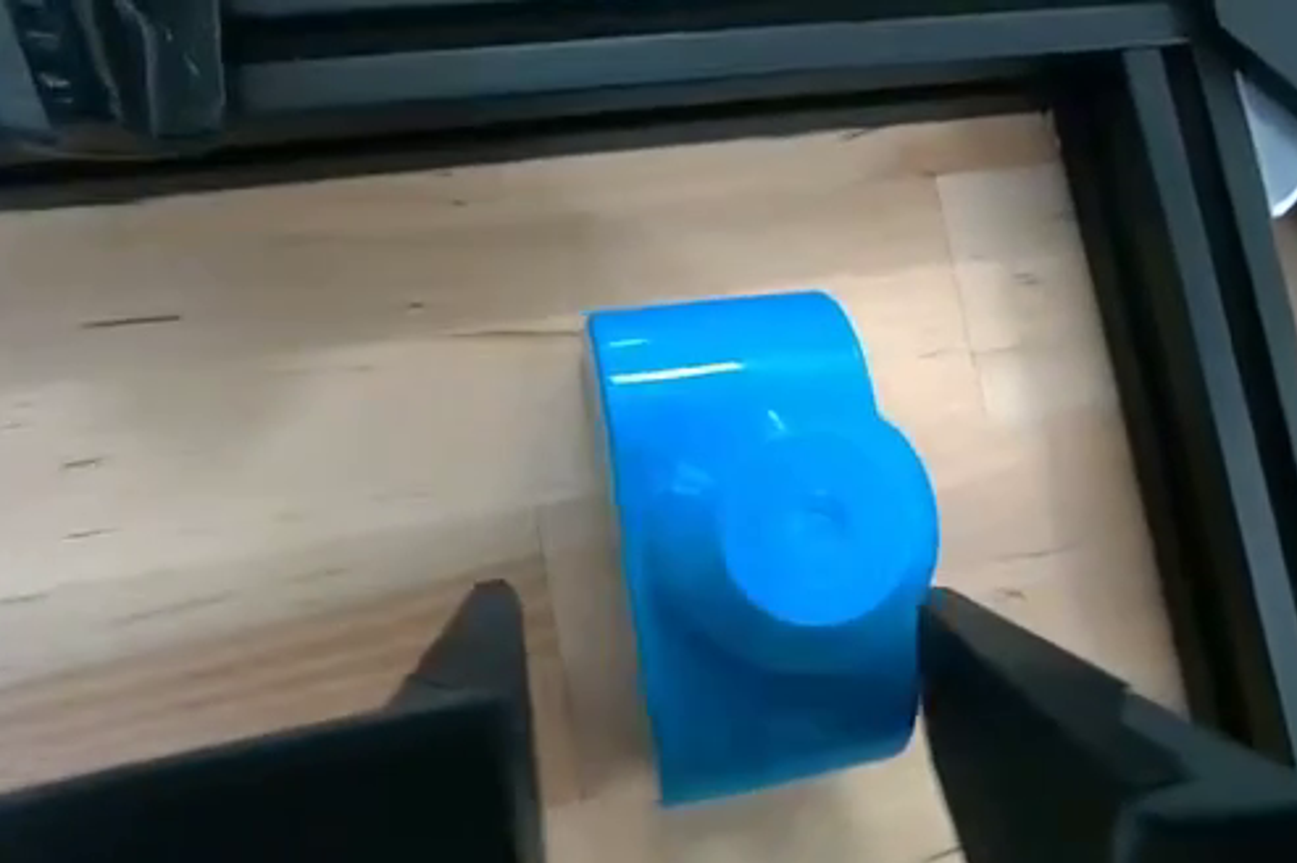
Question: Do you know how wide the blue block is? Give it in millimetres.
Answer: Approx. 32 mm

Question: Give me the range from the camera to the blue block. Give it in millimetres.
Answer: Approx. 80 mm

Question: The blue block — how long is it? Give it in millimetres.
Answer: Approx. 58 mm

